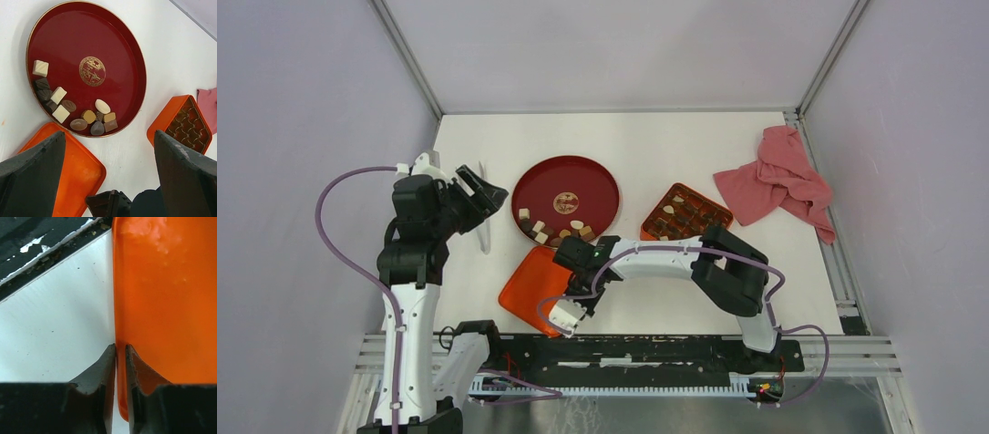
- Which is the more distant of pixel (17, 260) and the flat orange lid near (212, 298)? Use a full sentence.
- Given pixel (17, 260) and the flat orange lid near (212, 298), the farther one from the lens is the flat orange lid near (212, 298).
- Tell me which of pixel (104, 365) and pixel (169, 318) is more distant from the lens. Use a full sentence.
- For pixel (104, 365) versus pixel (169, 318), the deeper object is pixel (169, 318).
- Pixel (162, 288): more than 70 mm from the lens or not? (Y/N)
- Y.
